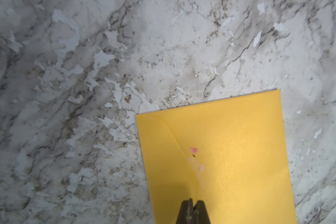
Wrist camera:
Query: Figure out the distance from the fingertips to the yellow envelope @ (239, 153). Answer in m. Digits only.
Result: 0.051
